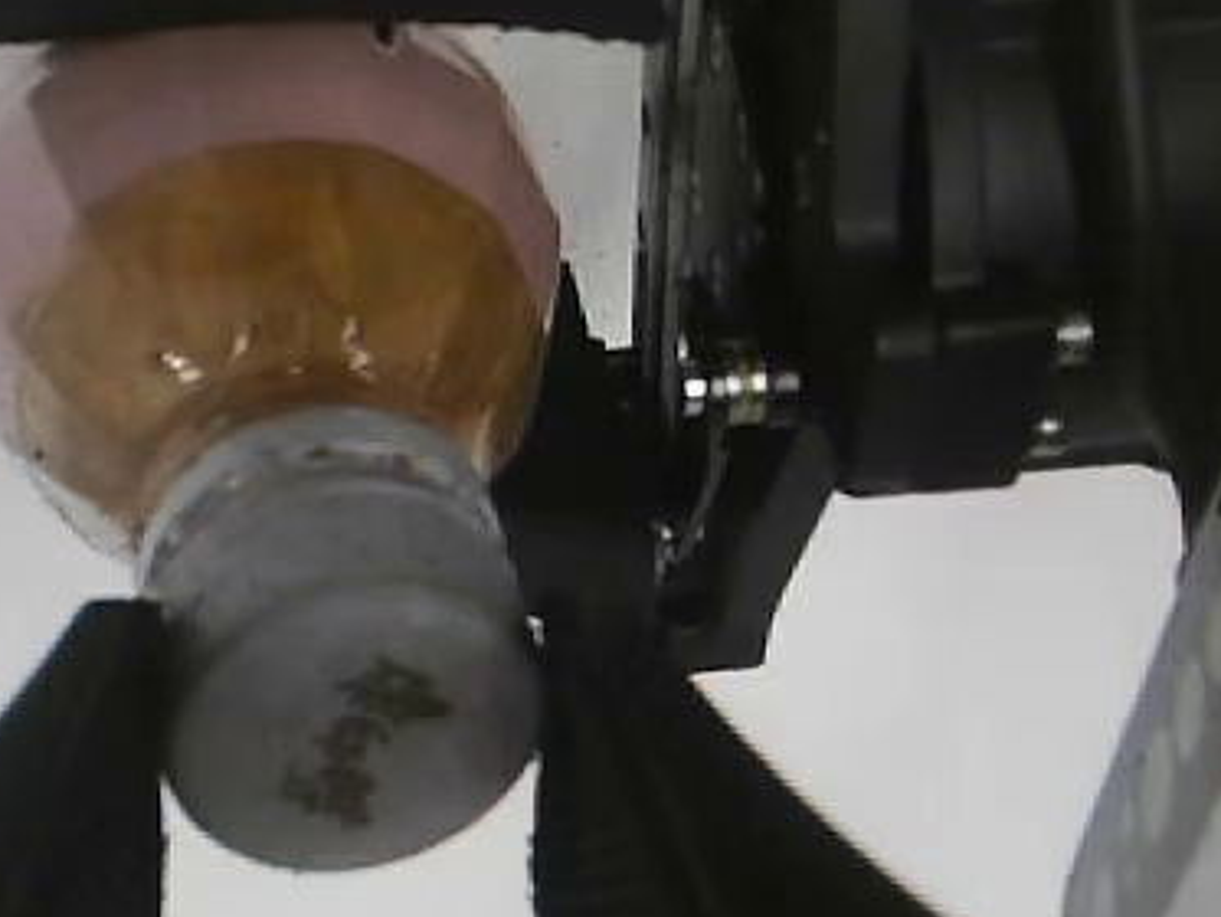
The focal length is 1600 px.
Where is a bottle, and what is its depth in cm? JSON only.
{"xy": [253, 257], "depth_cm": 13.8}
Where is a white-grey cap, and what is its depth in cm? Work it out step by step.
Pixel: (325, 568)
Edges: (310, 414), (371, 862)
Size in pixels = sqrt((371 - 310)^2 + (862 - 414)^2) = 452 px
Physical size: about 3.4 cm
Depth = focal length * physical size / size in pixels = 1600 * 3.4 / 452 = 12.0 cm
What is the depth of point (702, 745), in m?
0.095
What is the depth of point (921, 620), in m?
0.454
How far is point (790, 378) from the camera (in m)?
0.164
